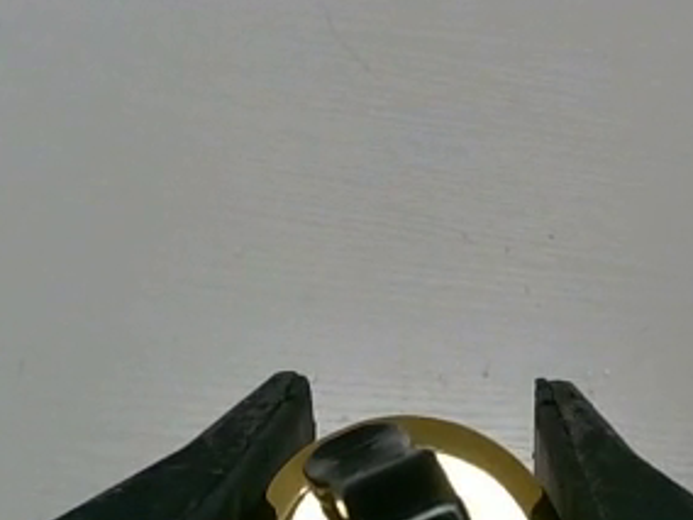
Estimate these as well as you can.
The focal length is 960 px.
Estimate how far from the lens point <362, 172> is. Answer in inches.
about 16.2 inches
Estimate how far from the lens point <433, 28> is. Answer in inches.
about 17.3 inches
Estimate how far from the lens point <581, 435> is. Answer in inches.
about 4.4 inches
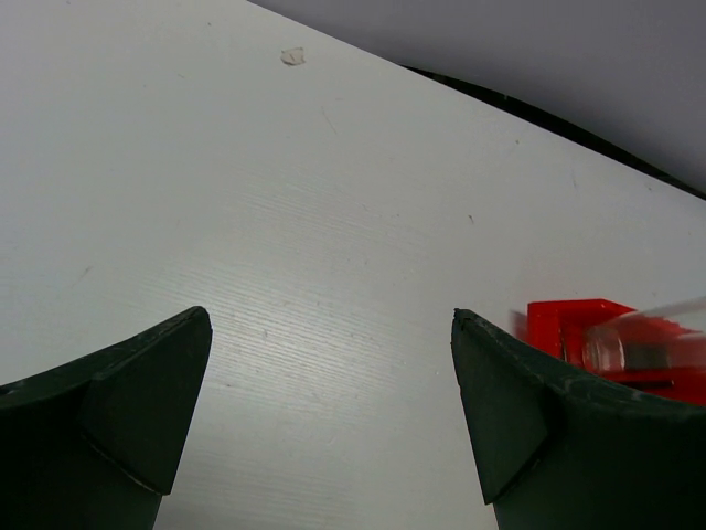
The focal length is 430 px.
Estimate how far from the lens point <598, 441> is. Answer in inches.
about 2.5 inches
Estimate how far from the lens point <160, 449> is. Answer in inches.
about 4.3 inches
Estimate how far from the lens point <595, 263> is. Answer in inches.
about 20.4 inches
